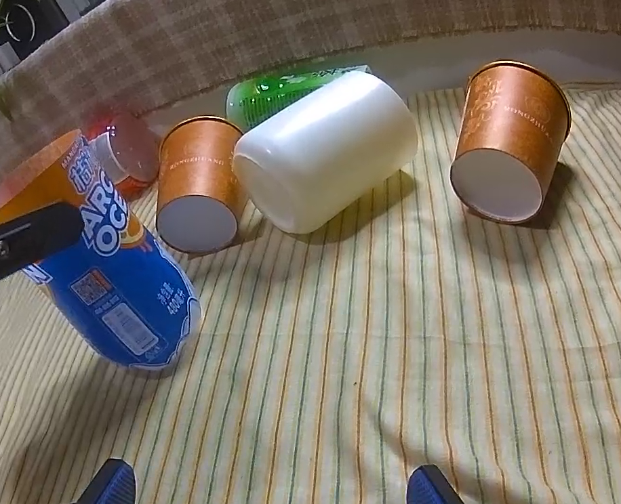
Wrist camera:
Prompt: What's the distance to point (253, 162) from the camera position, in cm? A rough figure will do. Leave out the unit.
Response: 23

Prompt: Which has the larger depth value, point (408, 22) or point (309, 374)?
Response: point (408, 22)

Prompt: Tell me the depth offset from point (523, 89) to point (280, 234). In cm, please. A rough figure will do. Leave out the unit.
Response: 6

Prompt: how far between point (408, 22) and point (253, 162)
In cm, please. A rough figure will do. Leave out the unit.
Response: 22

